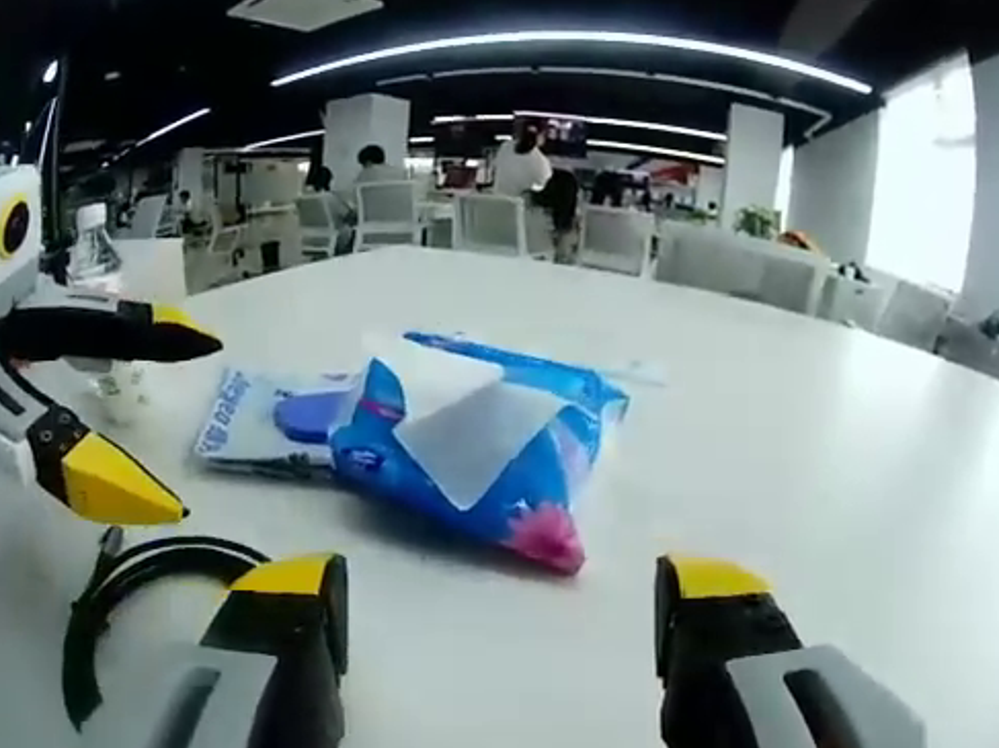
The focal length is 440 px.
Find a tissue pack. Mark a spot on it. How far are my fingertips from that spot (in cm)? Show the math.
Where the fingertips would meet: at (521, 543), depth ≈ 12.8 cm
Tissue pack: at (474, 433), depth ≈ 19.2 cm
Ahead = object depth - fingertip depth = 19.2 - 12.8 = 6.4 cm
Right of the fingertips ≈ -1.6 cm
Down from the fingertips ≈ -2.5 cm
Total distance = √(ahead² + right² + down²) = √(6.4² + (-1.6)² + (-2.5)²) = 7.1 cm
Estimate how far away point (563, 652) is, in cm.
14.7
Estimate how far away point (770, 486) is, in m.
0.25
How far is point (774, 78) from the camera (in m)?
2.85
